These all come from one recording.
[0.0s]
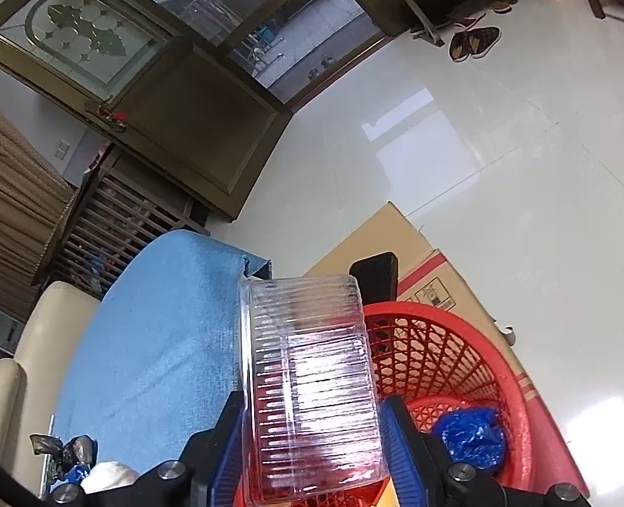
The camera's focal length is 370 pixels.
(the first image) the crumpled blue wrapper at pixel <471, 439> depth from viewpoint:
21.6 cm
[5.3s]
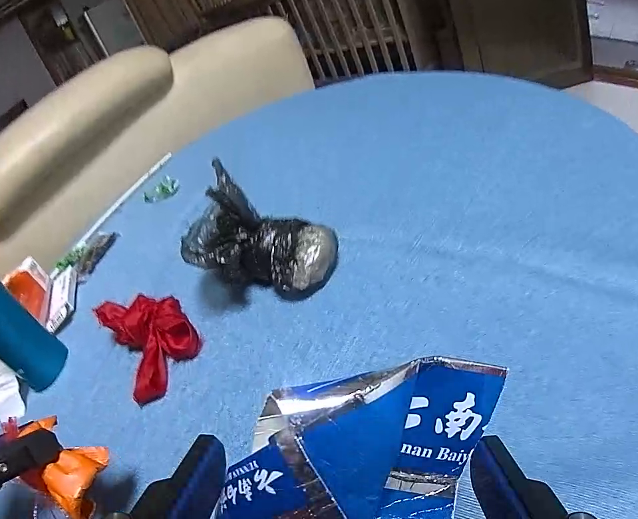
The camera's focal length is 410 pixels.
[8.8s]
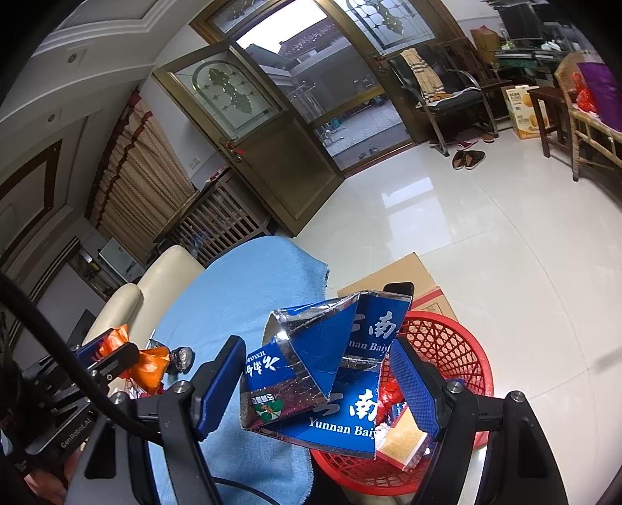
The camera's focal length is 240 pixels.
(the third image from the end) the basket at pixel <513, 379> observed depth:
17.0 cm
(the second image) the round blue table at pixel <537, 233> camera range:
27.3 cm
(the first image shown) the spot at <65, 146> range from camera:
239.9 cm
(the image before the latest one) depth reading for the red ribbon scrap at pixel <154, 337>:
30.1 cm
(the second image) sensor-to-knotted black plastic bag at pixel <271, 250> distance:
29.8 cm
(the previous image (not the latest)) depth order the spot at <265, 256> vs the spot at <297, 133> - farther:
The spot at <297, 133>
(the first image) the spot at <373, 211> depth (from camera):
130.0 cm
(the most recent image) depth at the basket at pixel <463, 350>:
24.2 cm
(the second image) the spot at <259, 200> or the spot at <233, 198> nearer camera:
The spot at <233, 198>
